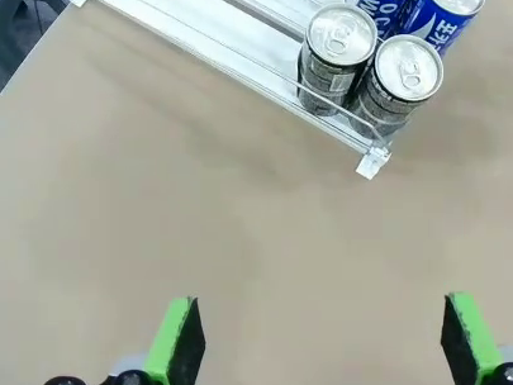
Let me know whether the dark can seen at (404, 75) exceeds 0.022 meters in width.
yes
